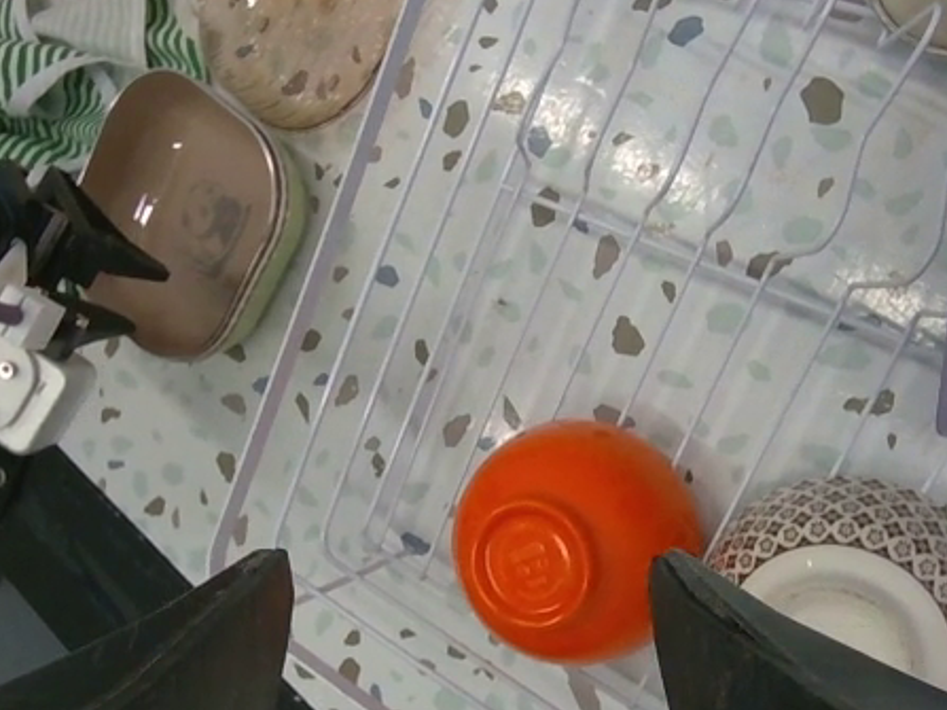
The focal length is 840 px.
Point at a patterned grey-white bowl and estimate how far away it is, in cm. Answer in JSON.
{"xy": [888, 520], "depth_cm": 29.3}
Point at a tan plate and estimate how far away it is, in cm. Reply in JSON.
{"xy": [295, 20], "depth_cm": 47.3}
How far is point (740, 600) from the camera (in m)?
0.12
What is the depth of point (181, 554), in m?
0.53
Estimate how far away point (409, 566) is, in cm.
45.4
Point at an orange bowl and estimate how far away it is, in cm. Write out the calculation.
Position in the image: (568, 513)
Opposite edges: (509, 641), (634, 437)
Apparent size = sqrt((634 - 509)^2 + (641 - 437)^2) = 239 px
Physical size ≈ 10.1 cm
Depth = focal length * physical size / apparent size = 840 * 10.1 / 239 = 35.5 cm
